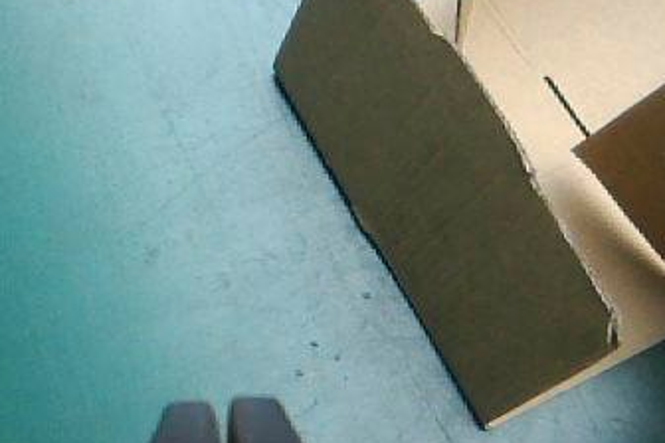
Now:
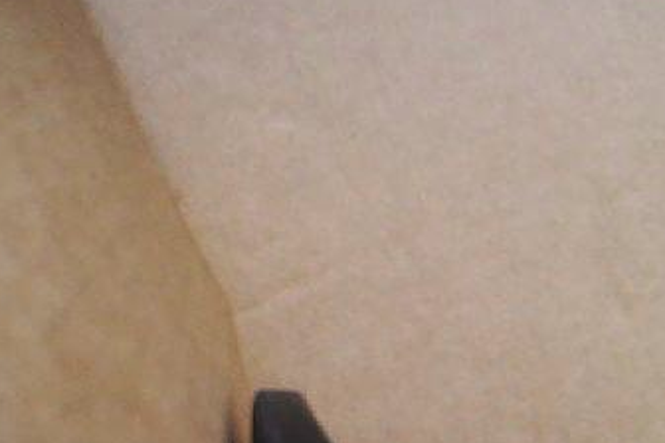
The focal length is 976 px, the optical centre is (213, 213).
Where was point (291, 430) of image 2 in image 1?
on the gripper
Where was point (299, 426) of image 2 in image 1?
on the gripper
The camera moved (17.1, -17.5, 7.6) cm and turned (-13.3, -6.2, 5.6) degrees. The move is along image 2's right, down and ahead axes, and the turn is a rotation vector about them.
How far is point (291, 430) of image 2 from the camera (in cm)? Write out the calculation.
Same point in image 1: it moves with the camera, so can't triangulate
Estimated depth ≈ 10.6 cm
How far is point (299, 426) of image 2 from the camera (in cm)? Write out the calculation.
Same point in image 1: it moves with the camera, so can't triangulate
Estimated depth ≈ 10.7 cm
